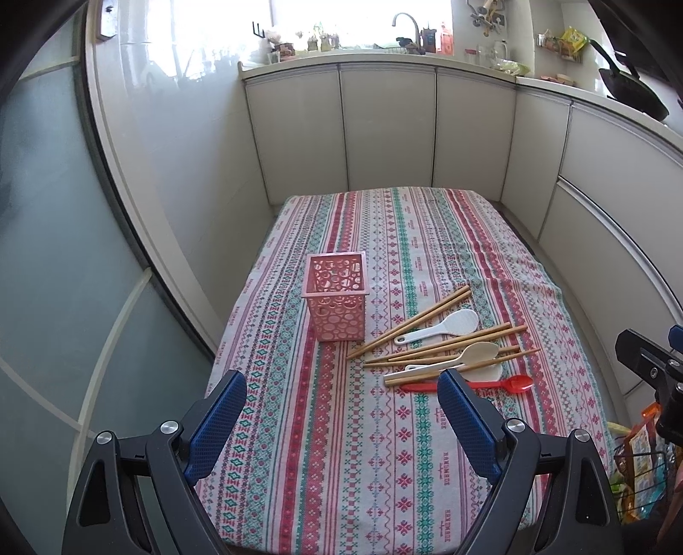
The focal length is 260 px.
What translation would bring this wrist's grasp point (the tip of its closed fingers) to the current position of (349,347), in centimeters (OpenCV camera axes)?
(0.9, 3.2, 23.4)

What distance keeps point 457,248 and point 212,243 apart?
0.678 m

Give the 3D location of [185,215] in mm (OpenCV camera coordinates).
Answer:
(-411, -221, 574)

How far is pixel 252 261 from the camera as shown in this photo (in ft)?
3.427

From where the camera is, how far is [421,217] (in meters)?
0.598

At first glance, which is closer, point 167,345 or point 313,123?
point 167,345

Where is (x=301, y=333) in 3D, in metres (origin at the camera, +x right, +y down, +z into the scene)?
(-0.062, 0.049, 0.385)

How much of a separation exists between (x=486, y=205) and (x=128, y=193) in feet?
2.670

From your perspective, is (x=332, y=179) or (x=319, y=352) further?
(x=332, y=179)

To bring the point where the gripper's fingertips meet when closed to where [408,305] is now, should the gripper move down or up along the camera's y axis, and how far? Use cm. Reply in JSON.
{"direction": "up", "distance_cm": 2.5}

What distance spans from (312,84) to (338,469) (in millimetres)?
1212

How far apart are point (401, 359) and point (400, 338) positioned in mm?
36

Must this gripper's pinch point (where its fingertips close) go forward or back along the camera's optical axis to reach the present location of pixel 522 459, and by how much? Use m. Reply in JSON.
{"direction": "back", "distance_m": 0.079}

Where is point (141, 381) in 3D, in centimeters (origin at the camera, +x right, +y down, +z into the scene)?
(-31.0, 12.4, 30.1)

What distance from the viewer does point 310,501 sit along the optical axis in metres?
0.224

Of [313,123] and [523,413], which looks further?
[313,123]

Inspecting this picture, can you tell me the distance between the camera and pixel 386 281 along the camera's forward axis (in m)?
0.455

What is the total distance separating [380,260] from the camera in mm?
498

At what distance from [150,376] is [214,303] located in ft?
1.403

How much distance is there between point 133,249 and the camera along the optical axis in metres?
0.292

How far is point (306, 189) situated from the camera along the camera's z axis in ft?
3.877

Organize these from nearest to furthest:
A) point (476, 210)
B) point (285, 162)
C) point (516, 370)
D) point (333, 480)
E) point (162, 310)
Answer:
point (333, 480) → point (516, 370) → point (162, 310) → point (476, 210) → point (285, 162)

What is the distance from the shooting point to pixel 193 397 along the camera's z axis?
438 millimetres

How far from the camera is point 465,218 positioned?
0.589m

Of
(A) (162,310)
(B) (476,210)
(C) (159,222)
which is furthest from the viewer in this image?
(B) (476,210)

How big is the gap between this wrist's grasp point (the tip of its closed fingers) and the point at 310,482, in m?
0.204

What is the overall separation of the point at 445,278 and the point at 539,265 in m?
0.249
